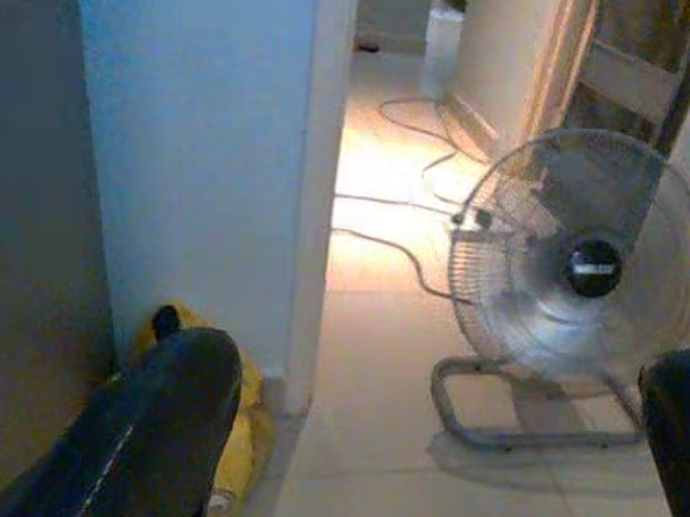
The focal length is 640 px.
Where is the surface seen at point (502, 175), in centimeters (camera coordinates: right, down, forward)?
(25.9, -13.6, 105.0)

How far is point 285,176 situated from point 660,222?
636 mm

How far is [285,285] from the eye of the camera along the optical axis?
1014mm

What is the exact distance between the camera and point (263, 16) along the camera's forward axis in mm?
828

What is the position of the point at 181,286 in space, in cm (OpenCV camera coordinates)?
(-24.5, 4.4, 98.6)

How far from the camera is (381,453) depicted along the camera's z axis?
1084 mm

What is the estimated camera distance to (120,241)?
0.93 metres

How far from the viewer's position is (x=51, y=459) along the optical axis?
6.9 cm

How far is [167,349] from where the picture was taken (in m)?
0.10

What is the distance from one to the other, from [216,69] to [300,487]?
63.3 centimetres

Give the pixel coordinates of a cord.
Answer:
(401, 247)

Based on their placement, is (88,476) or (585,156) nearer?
(88,476)

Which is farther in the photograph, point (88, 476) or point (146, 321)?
point (146, 321)

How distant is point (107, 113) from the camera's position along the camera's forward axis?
2.799 ft

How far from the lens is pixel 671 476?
3.46 inches

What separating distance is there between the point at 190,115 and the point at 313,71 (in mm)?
171

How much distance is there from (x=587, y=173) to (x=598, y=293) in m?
0.20

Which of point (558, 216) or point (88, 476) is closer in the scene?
point (88, 476)

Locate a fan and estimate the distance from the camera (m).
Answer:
(580,264), 1.045 m
